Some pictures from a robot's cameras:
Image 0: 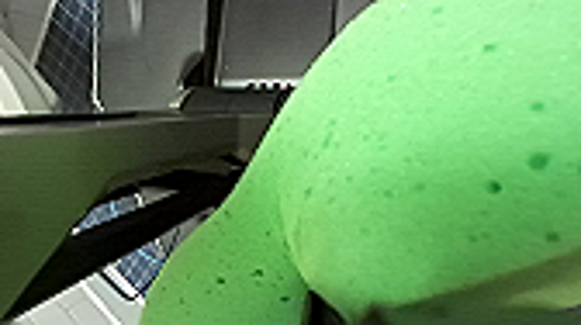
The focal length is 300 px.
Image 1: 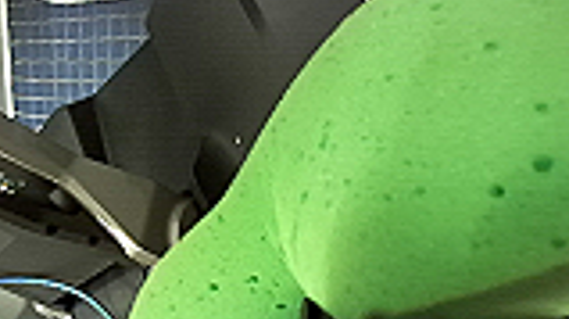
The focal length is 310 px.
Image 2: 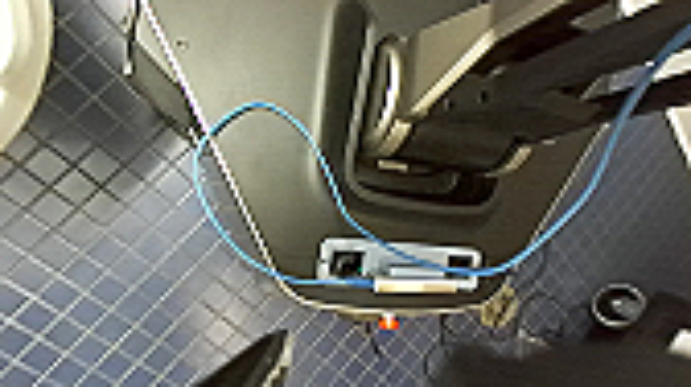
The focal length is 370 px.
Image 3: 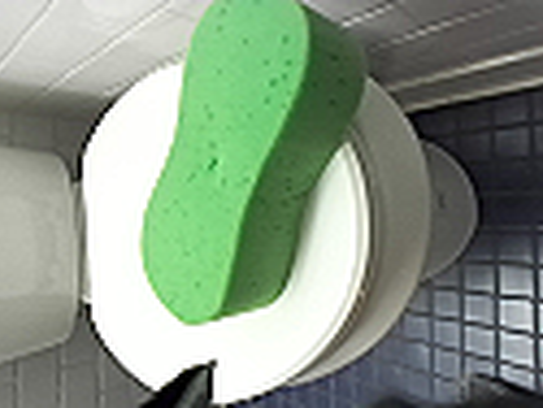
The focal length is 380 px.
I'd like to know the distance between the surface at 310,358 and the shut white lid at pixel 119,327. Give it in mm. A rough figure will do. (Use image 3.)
~295 millimetres.
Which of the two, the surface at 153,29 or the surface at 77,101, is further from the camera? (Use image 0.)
The surface at 77,101.
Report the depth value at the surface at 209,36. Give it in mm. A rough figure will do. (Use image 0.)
~448 millimetres.
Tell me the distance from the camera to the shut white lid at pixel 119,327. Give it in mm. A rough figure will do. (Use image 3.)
~471 millimetres.
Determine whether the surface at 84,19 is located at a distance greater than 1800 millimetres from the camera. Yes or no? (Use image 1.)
No.
